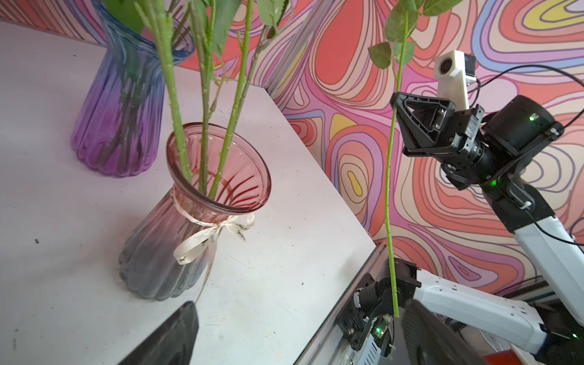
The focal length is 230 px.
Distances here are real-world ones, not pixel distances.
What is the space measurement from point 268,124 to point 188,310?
28.09 inches

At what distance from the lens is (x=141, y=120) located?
1.052 feet

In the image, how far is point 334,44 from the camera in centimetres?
79.6

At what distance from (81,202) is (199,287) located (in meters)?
0.193

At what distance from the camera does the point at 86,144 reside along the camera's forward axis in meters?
0.327

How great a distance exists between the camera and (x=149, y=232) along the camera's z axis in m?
0.247

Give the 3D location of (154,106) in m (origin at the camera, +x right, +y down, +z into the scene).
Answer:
(-0.187, -0.096, 0.320)

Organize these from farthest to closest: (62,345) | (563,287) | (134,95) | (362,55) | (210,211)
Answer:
(362,55)
(563,287)
(134,95)
(62,345)
(210,211)

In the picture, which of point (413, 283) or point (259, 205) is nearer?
point (259, 205)

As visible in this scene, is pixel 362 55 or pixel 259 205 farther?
pixel 362 55

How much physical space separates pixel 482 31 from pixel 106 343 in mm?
918

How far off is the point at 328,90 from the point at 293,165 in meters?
0.316

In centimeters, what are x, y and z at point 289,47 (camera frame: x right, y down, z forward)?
(-0.6, -48.2, 88.0)

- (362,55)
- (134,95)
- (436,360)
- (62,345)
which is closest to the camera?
(436,360)

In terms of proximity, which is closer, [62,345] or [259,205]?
[259,205]

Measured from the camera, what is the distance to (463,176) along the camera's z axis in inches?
13.89

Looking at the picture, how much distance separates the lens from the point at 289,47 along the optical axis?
2.875 feet

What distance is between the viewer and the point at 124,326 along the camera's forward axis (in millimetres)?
272

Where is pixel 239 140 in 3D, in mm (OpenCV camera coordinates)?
(-56, -42, 248)

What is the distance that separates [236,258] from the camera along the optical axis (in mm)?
410

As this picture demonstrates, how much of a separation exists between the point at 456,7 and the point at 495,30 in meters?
0.114

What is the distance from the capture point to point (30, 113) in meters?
0.349

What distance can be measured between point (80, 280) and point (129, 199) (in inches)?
4.68
